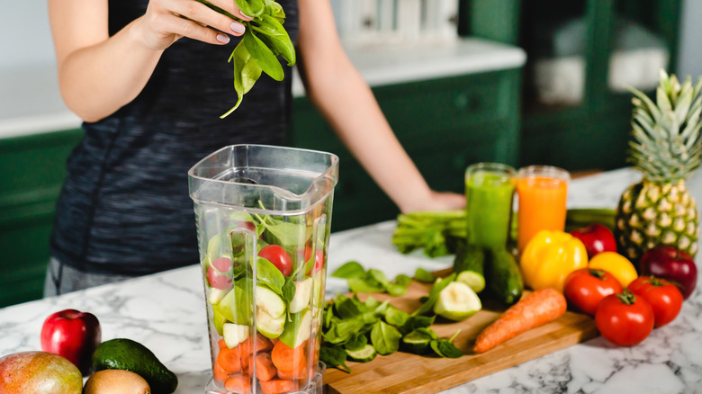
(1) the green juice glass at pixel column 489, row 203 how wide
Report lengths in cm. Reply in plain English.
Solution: The width of the green juice glass at pixel column 489, row 203 is 6 centimetres.
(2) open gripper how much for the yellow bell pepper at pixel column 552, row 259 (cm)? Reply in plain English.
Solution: To grasp the yellow bell pepper at pixel column 552, row 259, the gripper must open about 8 centimetres.
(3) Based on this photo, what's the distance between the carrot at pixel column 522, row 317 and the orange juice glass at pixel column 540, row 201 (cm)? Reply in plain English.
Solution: As the crow flies, the carrot at pixel column 522, row 317 to the orange juice glass at pixel column 540, row 201 is 25 centimetres.
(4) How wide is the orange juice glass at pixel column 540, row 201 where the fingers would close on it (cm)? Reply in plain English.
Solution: For the orange juice glass at pixel column 540, row 201, the width is 7 centimetres.
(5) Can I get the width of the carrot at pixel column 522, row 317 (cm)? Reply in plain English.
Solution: The carrot at pixel column 522, row 317 measures 4 centimetres across.
